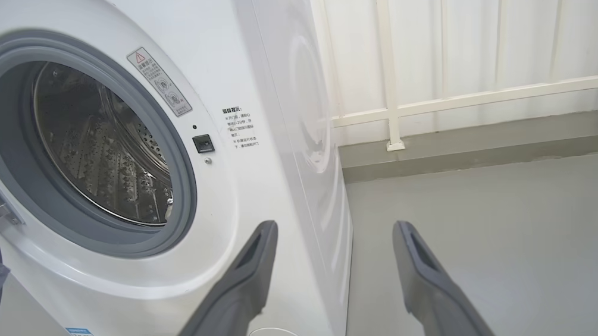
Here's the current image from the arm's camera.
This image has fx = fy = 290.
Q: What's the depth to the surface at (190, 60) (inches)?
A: Roughly 12.3 inches.
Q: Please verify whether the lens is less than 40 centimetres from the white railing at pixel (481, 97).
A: No
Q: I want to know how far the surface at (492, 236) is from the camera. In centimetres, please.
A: It's about 67.5 centimetres away.
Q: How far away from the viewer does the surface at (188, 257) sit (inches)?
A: 18.6 inches or so.
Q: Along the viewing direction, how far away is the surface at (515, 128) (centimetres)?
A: The camera is 100.3 centimetres from the surface at (515, 128).
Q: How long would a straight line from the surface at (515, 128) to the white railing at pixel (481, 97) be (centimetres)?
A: 19.5 centimetres
